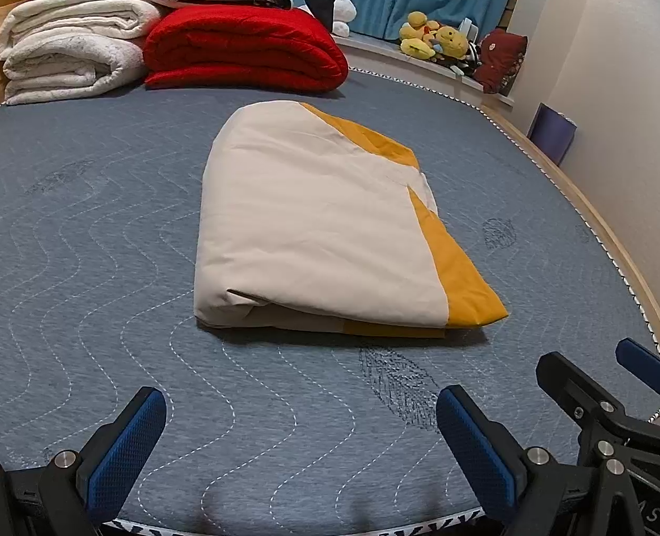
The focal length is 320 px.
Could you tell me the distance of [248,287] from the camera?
0.258 m

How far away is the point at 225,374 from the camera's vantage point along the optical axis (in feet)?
0.838

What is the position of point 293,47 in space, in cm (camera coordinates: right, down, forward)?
(-7.8, -56.4, 68.4)

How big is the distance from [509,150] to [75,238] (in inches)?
49.34

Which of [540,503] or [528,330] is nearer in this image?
[540,503]

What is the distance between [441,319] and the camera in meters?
0.290

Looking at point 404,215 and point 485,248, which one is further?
point 485,248

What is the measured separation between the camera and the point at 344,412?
25.5 centimetres

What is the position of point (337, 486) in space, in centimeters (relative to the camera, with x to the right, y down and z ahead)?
(1.0, 16.9, 21.0)

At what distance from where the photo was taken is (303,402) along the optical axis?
25.5 cm

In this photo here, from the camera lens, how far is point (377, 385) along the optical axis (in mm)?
278

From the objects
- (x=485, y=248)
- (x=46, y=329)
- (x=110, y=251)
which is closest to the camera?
(x=46, y=329)

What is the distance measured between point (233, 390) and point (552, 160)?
1.581 metres

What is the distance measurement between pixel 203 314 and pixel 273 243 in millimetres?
89

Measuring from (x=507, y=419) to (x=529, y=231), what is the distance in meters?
0.472

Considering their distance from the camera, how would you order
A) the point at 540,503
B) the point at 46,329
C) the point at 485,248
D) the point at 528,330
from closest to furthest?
1. the point at 540,503
2. the point at 46,329
3. the point at 528,330
4. the point at 485,248

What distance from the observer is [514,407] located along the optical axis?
292 mm

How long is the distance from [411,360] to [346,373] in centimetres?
7.0

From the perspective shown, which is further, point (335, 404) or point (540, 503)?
point (335, 404)

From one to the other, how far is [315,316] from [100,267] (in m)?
0.244

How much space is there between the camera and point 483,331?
360 millimetres

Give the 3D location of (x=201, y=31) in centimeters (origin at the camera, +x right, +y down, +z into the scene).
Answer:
(-29.8, -59.7, 60.0)

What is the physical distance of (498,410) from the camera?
0.284 meters
